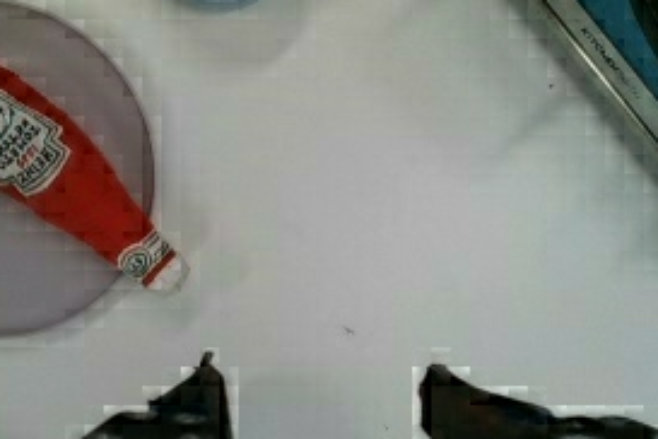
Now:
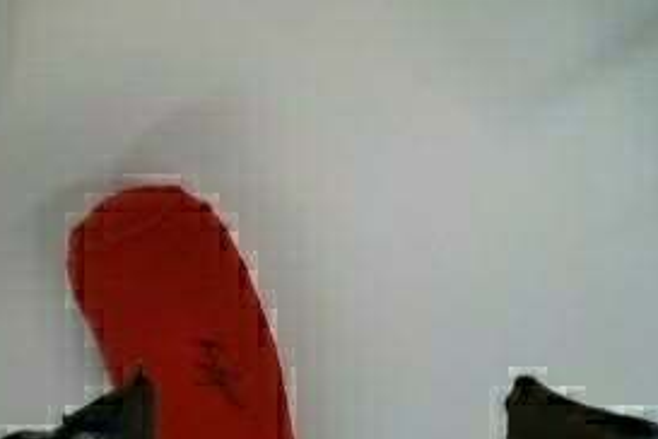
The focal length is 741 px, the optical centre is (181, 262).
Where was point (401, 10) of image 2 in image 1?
[158, 74]
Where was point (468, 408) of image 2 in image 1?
[220, 277]
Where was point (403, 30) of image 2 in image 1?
[161, 84]
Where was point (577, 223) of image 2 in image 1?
[264, 174]
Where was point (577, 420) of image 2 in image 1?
on the gripper
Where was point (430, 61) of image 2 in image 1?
[178, 99]
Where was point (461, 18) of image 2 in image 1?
[191, 73]
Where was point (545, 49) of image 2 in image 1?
[238, 84]
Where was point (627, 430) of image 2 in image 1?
on the gripper
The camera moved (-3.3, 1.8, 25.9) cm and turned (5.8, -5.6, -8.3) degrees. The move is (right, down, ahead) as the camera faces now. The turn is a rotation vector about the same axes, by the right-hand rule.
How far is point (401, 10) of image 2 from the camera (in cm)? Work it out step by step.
In image 1: (158, 74)
Lens distortion: small
With the camera's turn undone = (158, 74) rotated by (-5.8, 5.6, 8.3) degrees = (252, 155)
Parallax in x = 252 - 401 = -149 px
Pixels from centre = 252 - 181 = 71 px
Depth = (focal length * move right - pixels from centre * move ahead) / parallax = (741 * (-3.3) - 71 * 25.9) / (-149) = (-2445.3 - 1838.9) / (-149) = -4284.2 / (-149) = 28.8 cm
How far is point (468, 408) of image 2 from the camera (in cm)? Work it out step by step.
In image 1: (220, 277)
Lens distortion: small
With the camera's turn undone = (220, 277) rotated by (-5.8, 5.6, 8.3) degrees = (285, 364)
Parallax in x = 285 - 468 = -183 px
Pixels from centre = 285 - 181 = 104 px
Depth = (focal length * move right - pixels from centre * move ahead) / parallax = (741 * (-3.3) - 104 * 25.9) / (-183) = (-2445.3 - 2693.6) / (-183) = -5138.9 / (-183) = 28.1 cm
